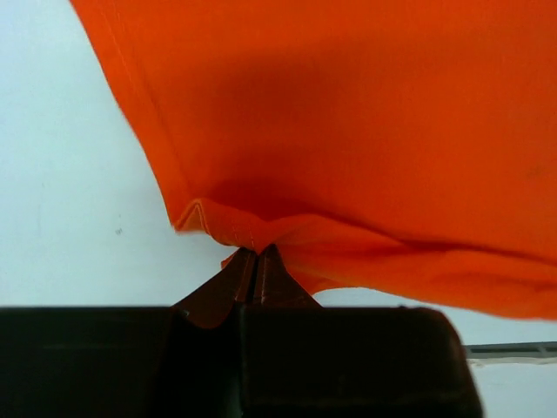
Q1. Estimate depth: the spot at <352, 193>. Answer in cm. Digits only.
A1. 17.5

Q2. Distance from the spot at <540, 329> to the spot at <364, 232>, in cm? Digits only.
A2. 16.1

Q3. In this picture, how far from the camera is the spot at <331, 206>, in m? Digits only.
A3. 0.181

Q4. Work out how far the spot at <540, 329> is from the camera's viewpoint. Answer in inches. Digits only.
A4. 9.2

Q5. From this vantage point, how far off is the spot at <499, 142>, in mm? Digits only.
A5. 159

